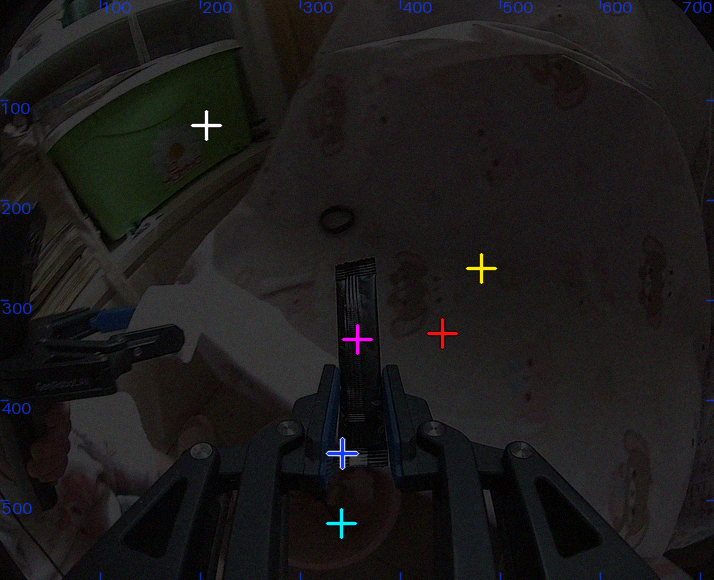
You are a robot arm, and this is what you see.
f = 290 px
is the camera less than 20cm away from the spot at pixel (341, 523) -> no
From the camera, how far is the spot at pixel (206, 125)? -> 46.1cm
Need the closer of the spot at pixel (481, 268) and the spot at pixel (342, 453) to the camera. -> the spot at pixel (342, 453)
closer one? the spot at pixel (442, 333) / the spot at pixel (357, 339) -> the spot at pixel (357, 339)
